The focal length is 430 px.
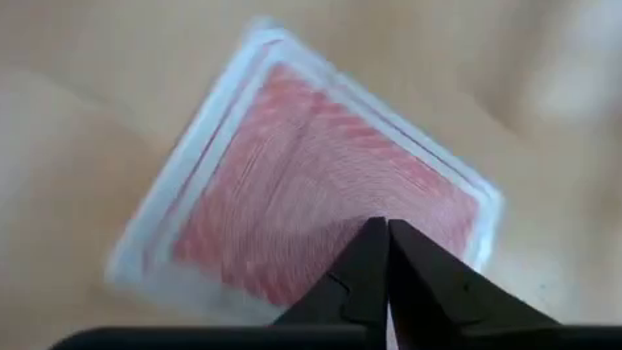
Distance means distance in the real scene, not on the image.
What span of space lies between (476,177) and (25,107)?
0.115 meters

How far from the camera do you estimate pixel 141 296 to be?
91 mm

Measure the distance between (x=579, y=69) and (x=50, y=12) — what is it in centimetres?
16.6

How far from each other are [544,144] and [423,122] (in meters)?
0.053

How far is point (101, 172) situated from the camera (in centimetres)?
8.9

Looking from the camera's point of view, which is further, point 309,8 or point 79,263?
point 309,8

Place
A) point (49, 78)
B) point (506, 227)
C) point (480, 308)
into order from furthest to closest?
point (506, 227) > point (49, 78) > point (480, 308)

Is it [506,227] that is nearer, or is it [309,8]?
[309,8]

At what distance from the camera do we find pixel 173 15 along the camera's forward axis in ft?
0.316

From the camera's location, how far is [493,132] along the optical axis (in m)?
0.133

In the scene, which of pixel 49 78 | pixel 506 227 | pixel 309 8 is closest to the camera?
pixel 49 78

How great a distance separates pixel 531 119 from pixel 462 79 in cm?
3.2

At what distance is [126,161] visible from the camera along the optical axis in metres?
0.091

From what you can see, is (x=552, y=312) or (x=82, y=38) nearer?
(x=82, y=38)

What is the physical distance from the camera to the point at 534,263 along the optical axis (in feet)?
0.448

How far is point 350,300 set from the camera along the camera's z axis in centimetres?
6.5

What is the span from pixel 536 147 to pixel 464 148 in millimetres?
33

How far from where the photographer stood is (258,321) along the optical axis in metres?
0.100

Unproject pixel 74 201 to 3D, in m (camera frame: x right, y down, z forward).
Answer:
(-0.046, 0.005, 0.087)

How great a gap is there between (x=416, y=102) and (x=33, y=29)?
91 mm

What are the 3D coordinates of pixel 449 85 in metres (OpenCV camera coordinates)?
(0.042, -0.027, 0.126)

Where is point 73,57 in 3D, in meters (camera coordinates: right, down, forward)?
(-0.047, -0.023, 0.088)

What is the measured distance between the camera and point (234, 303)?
0.099m
